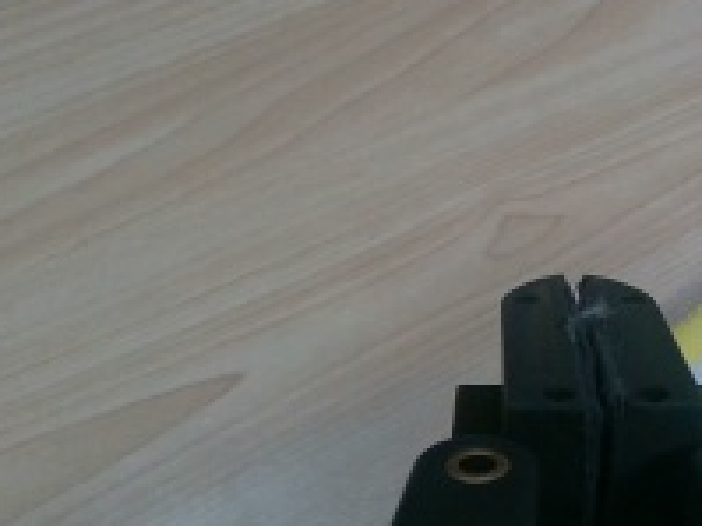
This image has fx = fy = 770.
**Question:** Which is nearest the camera out of pixel (696, 457) and pixel (15, 372)?
(A) pixel (15, 372) (B) pixel (696, 457)
**Answer:** B

**Question:** I'd like the distance from the camera to pixel (379, 68).
(A) 5 inches (B) 9 inches
**Answer:** B

**Question:** Tell me the distance from the viewpoint to pixel (566, 174).
(A) 11 inches (B) 8 inches
**Answer:** B

**Question:** I want to know how far pixel (47, 181) is from the camera.
(A) 9 inches (B) 2 inches (C) 5 inches (D) 4 inches
**Answer:** A

**Question:** If I'm looking through this camera, how far away is pixel (594, 386)?
(A) 3 inches (B) 2 inches (C) 6 inches (D) 10 inches
**Answer:** A

**Question:** Estimate depth: pixel (312, 263).
(A) 7 inches (B) 4 inches
**Answer:** A

